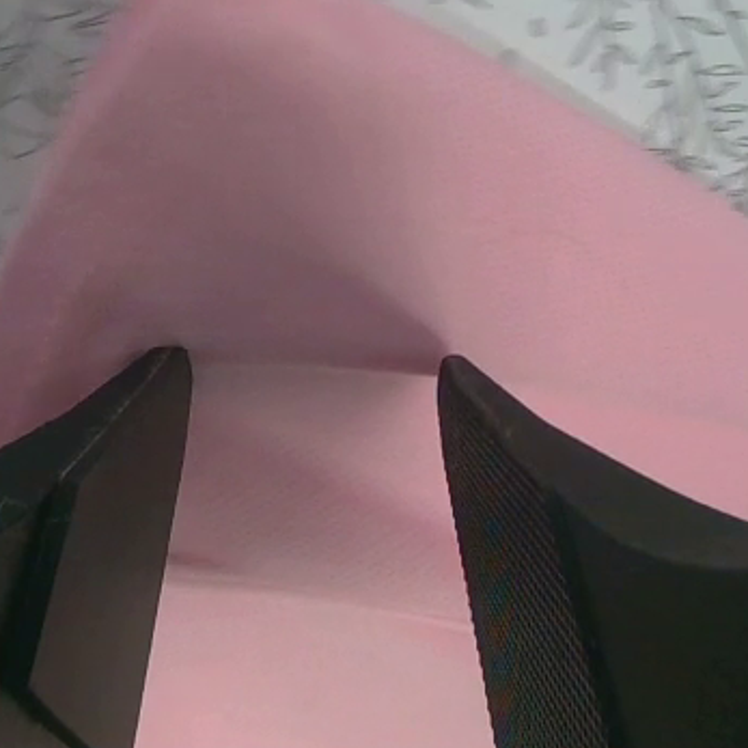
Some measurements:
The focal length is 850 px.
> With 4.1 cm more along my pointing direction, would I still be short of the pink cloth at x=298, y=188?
No.
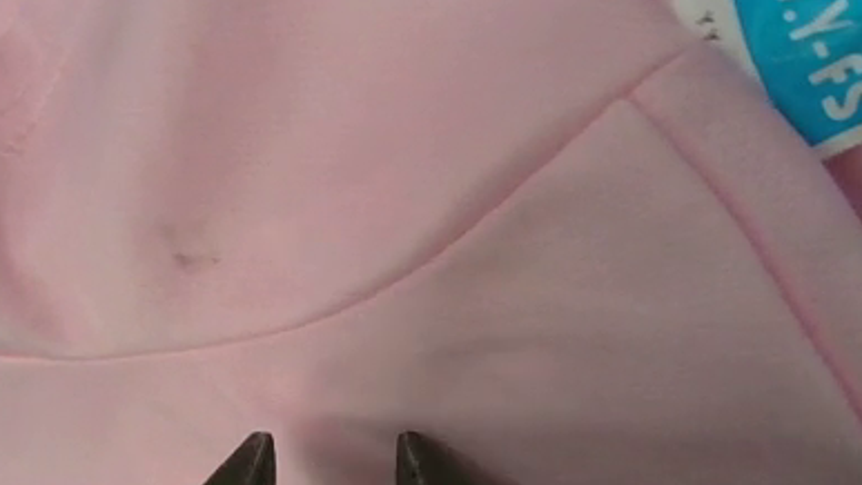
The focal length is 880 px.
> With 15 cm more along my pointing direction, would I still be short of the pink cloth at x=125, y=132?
No.
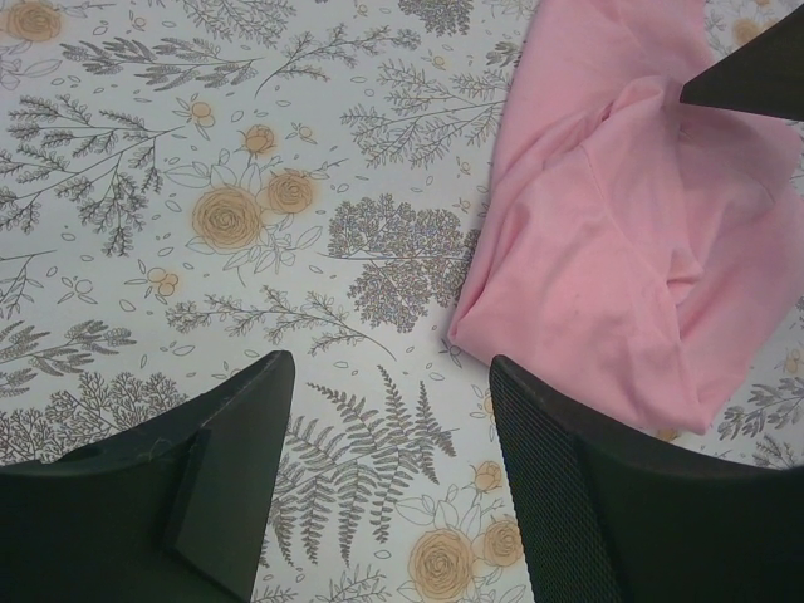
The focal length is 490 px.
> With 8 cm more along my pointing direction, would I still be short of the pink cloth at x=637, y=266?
Yes.
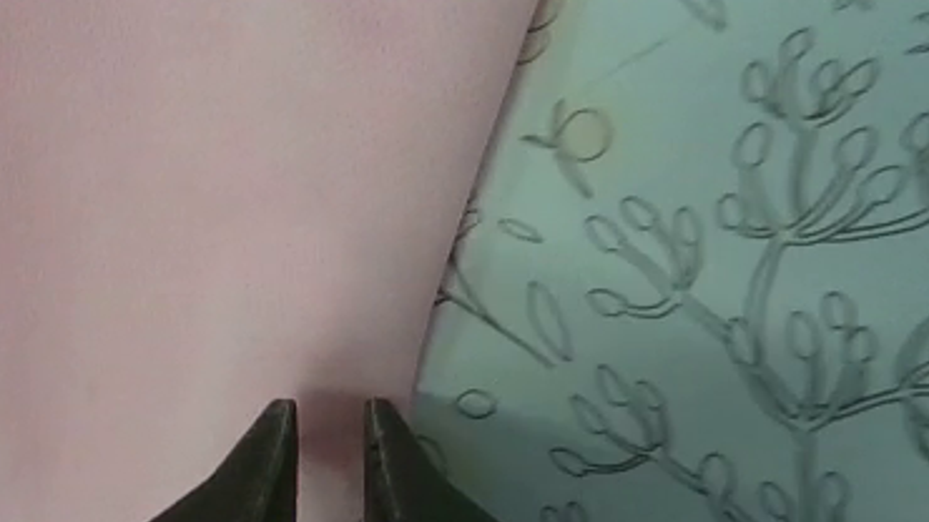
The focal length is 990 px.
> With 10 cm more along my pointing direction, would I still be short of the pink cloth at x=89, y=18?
No.
